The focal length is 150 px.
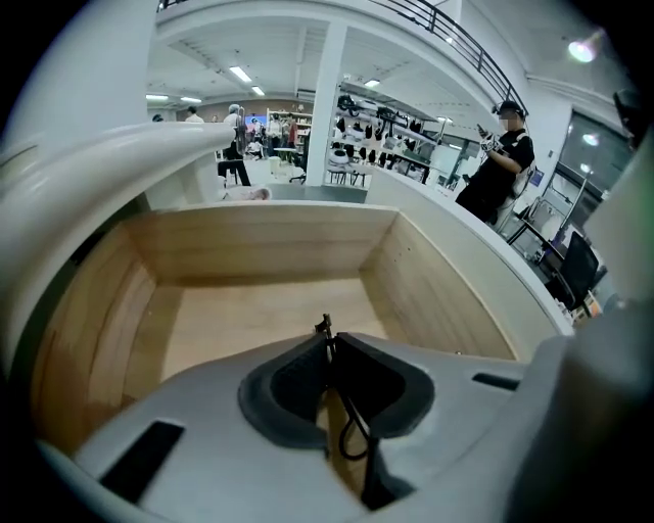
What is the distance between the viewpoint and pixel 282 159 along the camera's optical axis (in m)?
3.30

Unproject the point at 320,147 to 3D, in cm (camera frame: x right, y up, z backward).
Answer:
(-13.5, 151.1, -183.8)

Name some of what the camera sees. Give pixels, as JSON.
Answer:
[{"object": "bare drawer floor", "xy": [245, 316]}]

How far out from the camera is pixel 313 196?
6.504 feet

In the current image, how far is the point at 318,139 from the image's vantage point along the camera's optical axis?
1.76 meters

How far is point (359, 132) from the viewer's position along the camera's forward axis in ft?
6.22

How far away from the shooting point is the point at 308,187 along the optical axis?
225.9 centimetres

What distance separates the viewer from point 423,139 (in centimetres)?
201.0

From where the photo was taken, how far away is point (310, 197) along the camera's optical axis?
193.8 centimetres

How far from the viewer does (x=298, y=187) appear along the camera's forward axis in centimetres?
223.4
